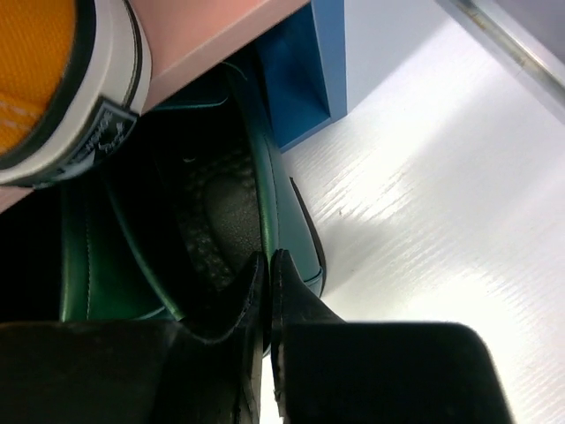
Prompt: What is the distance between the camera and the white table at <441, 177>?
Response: Somewhere near 220 mm.

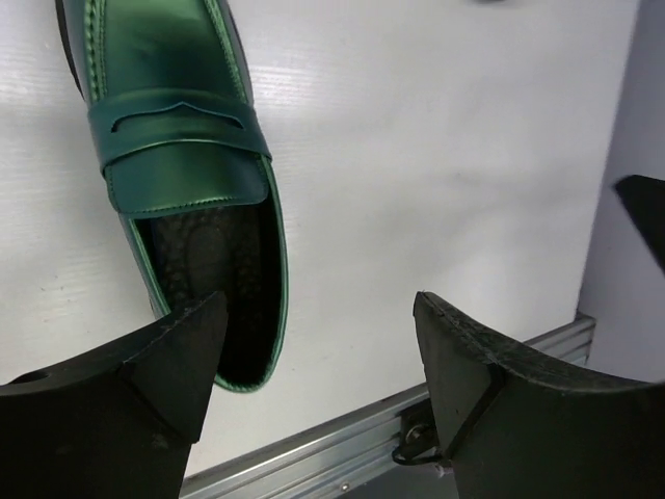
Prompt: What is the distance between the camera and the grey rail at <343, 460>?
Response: Somewhere near 437 mm.

